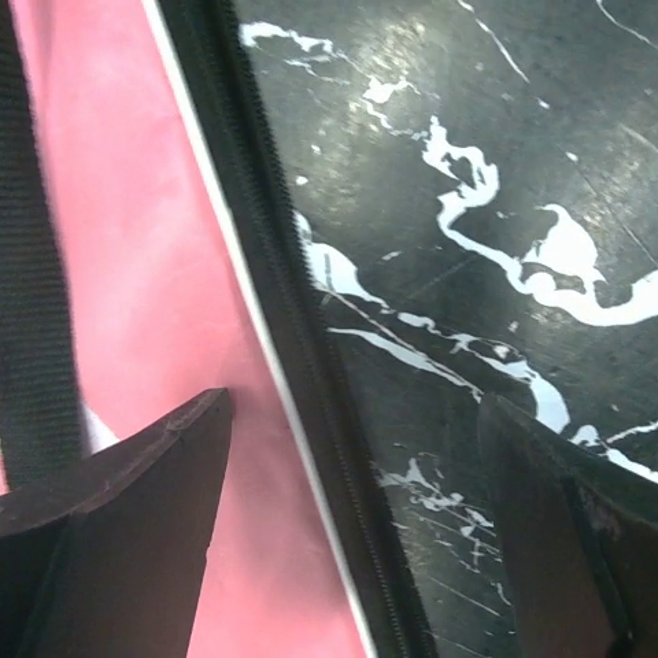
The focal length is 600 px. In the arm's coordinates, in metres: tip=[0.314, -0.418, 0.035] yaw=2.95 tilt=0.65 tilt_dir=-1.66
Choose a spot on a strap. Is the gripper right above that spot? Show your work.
Strap: pixel (17, 276)
Going straight down, the gripper lands at: (356, 387)
Error right in the image ≈ -0.079 m
Error up in the image ≈ 0.031 m
Image right, in the arm's axes = (cos(yaw), sin(yaw)) = (cos(2.95), sin(2.95)) = (-0.982, 0.190)
Image up, in the arm's axes = (-sin(yaw), cos(yaw)) = (-0.190, -0.982)
Move = error right * image right + error up * image up = -0.079 * (-0.982, 0.190) + 0.031 * (-0.190, -0.982) = (0.072, -0.045) m
New position = tip + move = (0.314, -0.418) + (0.072, -0.045) = (0.386, -0.463) m
Length of the move = sqrt(0.072^2 + (-0.045)^2) = 0.085 m
Lined up (within 0.02 m)? 0.085 >= 0.02, so no
